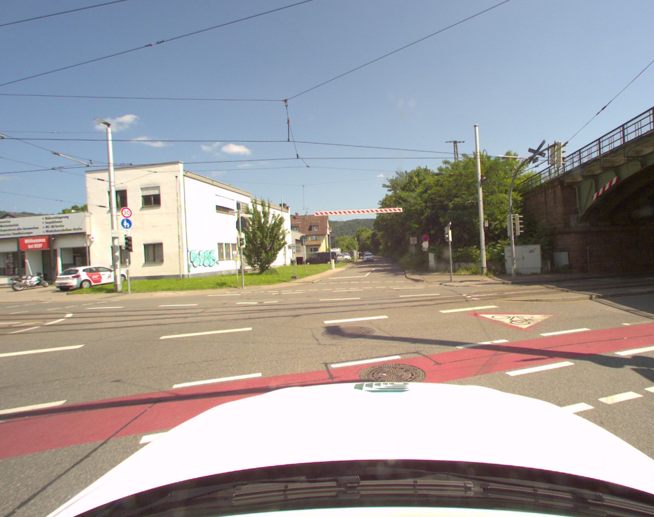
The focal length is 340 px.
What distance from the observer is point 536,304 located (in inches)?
322

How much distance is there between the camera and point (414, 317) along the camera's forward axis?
7.63 meters

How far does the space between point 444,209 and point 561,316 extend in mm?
20685

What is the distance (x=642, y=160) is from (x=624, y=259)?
8.00 m

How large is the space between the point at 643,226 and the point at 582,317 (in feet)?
59.2

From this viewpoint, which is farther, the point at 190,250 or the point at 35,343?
the point at 190,250

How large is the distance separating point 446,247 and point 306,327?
18.3 meters

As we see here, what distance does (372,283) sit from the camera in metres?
19.8

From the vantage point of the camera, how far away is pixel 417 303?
9549 mm

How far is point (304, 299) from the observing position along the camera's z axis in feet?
41.7

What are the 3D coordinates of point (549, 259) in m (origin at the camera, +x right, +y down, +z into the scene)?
(13.45, 0.08, 18.52)

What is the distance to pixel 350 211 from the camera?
20647 millimetres

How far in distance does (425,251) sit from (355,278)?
20.7 ft

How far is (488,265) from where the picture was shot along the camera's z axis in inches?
827

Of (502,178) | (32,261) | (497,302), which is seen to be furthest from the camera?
(32,261)

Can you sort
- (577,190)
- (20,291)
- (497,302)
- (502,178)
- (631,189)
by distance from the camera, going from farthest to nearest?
1. (20,291)
2. (502,178)
3. (577,190)
4. (631,189)
5. (497,302)

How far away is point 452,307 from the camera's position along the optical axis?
333 inches

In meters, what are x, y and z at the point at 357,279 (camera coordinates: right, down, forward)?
(2.16, 1.42, 22.63)

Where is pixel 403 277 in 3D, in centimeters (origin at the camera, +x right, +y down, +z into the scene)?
(533, 129, 2252)

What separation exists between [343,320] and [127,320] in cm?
638

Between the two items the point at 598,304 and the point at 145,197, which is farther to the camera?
the point at 145,197

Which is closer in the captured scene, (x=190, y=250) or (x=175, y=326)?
(x=175, y=326)

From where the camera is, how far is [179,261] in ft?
89.0
